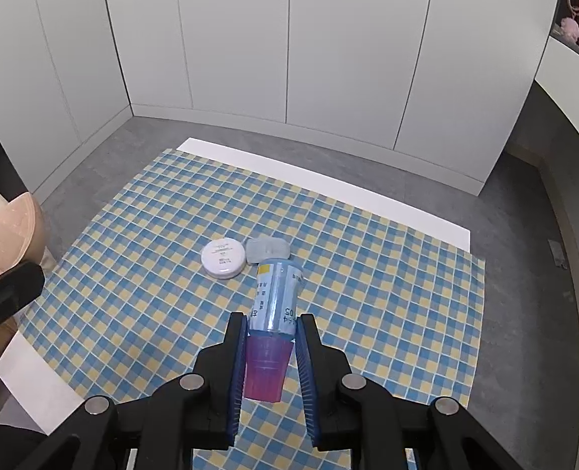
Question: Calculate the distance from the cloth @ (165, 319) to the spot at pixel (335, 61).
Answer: Somewhere around 103.5 centimetres.

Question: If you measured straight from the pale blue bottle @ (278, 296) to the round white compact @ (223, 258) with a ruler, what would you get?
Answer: About 27.3 centimetres.

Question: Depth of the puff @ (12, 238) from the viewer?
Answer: Approximately 10.8 centimetres.

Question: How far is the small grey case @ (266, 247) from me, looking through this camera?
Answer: Its depth is about 39.6 centimetres.

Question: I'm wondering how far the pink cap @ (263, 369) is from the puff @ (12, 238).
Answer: Somewhere around 13.8 centimetres.

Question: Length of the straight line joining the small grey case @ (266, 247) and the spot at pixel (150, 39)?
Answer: I'd say 128.6 centimetres.

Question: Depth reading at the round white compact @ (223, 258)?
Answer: 37.7 centimetres, roughly.

